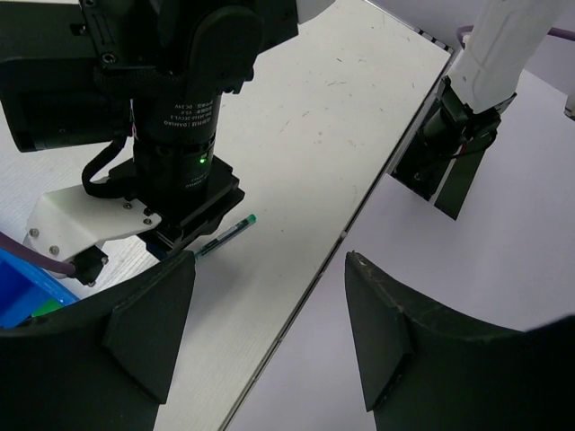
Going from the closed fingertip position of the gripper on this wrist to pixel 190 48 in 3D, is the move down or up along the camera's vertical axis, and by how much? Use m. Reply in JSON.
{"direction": "up", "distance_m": 0.094}

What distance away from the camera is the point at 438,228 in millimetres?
515

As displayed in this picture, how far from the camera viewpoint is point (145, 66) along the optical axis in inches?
6.83

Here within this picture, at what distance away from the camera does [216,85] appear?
18.2 centimetres

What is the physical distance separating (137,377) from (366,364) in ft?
0.222

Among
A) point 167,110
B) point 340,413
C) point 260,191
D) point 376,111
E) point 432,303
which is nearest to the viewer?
point 432,303

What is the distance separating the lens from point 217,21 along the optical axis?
0.150 m

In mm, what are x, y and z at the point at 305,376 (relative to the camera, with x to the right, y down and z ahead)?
(29, 182, 404)

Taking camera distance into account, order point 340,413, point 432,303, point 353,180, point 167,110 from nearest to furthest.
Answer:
point 432,303 < point 167,110 < point 340,413 < point 353,180

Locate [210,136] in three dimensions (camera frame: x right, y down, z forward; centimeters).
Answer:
(-4.7, -5.6, 23.8)

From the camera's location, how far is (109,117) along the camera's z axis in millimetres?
191

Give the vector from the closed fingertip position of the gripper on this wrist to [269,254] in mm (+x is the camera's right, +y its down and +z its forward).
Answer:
(-10, 29, 303)

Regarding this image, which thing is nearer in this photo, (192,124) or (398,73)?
(192,124)

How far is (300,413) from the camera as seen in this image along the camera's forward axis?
15.33 inches

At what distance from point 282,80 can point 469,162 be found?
1.094 feet

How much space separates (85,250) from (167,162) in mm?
78

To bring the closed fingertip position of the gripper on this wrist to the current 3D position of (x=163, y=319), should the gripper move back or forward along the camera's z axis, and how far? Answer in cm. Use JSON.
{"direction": "back", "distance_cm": 3.8}

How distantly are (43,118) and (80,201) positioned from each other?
74mm

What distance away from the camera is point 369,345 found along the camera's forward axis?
10.6cm

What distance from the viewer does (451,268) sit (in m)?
0.494

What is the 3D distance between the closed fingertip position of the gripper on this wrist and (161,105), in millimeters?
115

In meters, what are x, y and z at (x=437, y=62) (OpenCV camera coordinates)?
(0.293, -0.292, 0.651)

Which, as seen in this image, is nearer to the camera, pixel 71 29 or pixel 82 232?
pixel 71 29

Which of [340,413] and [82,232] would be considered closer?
[82,232]

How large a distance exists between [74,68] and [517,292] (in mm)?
578

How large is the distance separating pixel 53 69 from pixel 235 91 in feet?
0.282

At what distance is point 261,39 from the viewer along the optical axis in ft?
0.547
